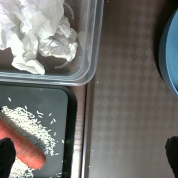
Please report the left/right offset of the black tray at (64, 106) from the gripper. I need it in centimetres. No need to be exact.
left by 4

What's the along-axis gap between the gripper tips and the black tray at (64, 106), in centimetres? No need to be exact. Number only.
15

